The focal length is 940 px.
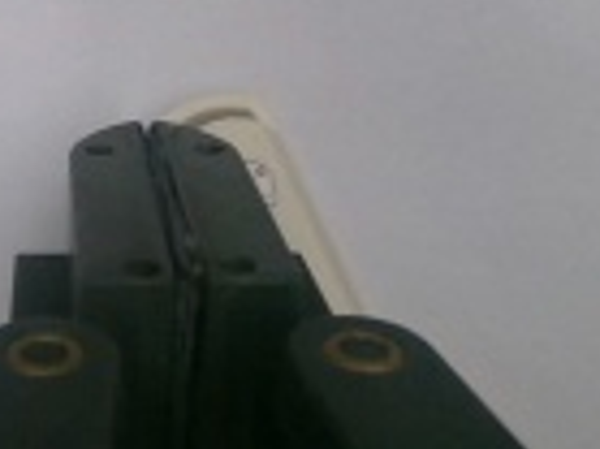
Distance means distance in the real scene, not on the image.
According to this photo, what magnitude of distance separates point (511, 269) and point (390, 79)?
0.026 metres

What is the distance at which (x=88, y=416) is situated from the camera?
0.200ft

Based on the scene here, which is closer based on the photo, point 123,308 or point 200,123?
point 123,308

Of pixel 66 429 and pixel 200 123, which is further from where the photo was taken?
pixel 200 123

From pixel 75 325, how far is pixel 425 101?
63 mm

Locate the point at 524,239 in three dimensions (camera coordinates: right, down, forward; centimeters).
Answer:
(2.5, 0.1, 11.9)

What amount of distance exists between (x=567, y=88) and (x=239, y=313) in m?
0.065

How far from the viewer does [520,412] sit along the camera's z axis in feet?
0.376

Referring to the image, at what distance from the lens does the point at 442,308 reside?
0.115 metres

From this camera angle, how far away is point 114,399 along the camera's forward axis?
0.207 feet

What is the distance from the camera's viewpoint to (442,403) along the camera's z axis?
0.219ft

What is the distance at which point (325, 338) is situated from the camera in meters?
0.073

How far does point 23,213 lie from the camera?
0.357 ft

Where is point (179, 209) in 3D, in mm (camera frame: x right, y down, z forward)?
(-11, -1, 83)

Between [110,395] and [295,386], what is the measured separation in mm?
14

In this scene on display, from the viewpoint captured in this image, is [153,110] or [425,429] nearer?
[425,429]

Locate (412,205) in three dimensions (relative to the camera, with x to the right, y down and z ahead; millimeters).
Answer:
(12, -2, 117)

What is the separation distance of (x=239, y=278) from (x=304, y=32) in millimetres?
53

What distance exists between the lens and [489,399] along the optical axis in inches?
4.50

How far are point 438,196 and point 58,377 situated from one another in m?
0.064

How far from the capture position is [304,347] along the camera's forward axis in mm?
71
